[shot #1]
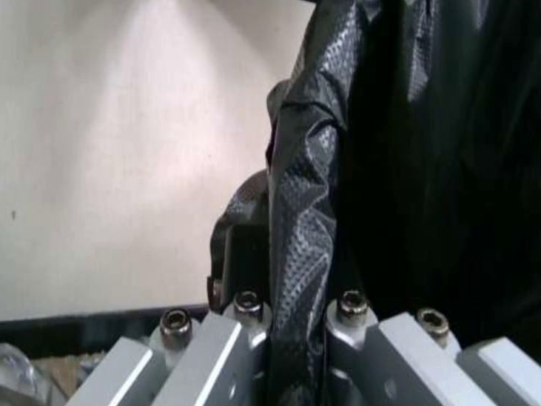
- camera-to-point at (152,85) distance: 367 mm
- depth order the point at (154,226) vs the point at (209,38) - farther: the point at (154,226)
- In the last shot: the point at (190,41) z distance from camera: 363 mm
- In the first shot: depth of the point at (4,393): 303 mm
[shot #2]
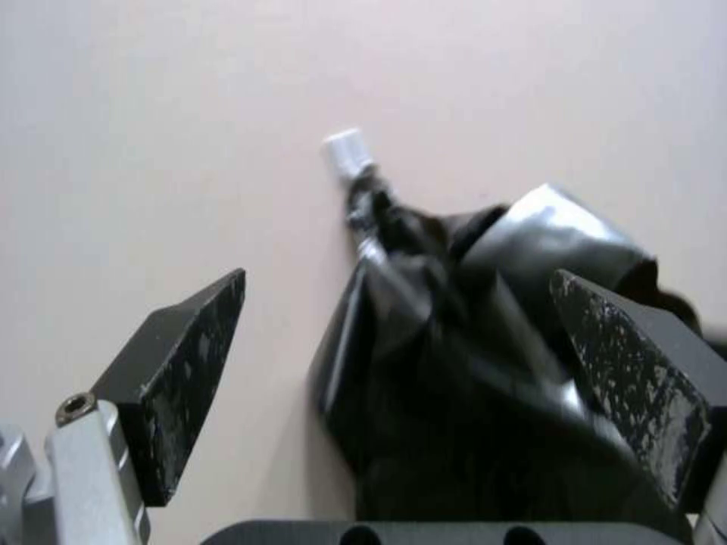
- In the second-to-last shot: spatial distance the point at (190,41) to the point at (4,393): 302 mm
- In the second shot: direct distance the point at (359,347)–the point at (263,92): 238 mm
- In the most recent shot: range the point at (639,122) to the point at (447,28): 369 mm
